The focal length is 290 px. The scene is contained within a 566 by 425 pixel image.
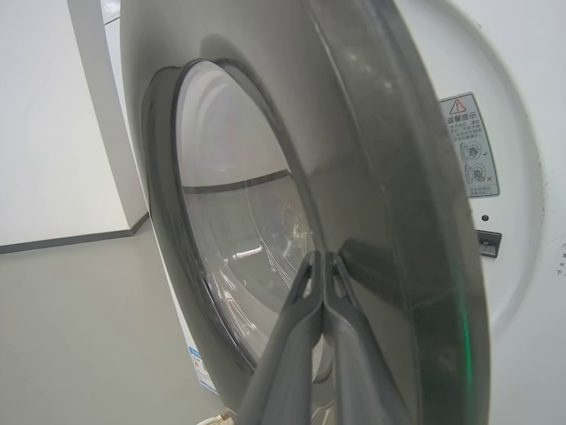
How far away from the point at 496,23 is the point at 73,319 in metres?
1.158

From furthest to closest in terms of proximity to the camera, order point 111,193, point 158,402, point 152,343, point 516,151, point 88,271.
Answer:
point 111,193
point 88,271
point 152,343
point 158,402
point 516,151

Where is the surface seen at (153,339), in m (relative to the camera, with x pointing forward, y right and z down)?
(0.801, -0.343, 0.339)

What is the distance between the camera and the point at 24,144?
131.8 cm

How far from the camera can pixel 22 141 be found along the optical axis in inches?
51.70

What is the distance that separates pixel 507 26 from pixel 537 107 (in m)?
0.052

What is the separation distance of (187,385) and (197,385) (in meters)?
0.022

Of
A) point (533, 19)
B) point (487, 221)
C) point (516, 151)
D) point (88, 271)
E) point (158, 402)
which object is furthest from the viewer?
point (88, 271)

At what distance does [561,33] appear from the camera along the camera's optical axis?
14.0 centimetres

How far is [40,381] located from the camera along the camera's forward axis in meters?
0.707

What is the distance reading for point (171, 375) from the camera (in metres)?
0.682

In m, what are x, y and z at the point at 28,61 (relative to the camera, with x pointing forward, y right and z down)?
(1.187, -1.006, -0.599)

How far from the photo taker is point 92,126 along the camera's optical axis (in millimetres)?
1311

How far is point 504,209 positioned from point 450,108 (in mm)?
85

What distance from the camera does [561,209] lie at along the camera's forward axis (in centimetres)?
16.3

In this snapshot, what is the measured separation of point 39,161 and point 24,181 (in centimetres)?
12.0

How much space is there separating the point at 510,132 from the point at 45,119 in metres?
1.652

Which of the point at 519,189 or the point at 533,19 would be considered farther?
the point at 519,189

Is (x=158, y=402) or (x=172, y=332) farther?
(x=172, y=332)

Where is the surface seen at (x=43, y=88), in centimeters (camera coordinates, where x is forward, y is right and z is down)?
(124.6, -98.4, -51.0)

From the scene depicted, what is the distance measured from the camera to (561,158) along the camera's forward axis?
15.7 cm

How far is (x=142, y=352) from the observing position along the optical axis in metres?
0.762

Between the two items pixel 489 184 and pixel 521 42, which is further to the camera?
pixel 489 184
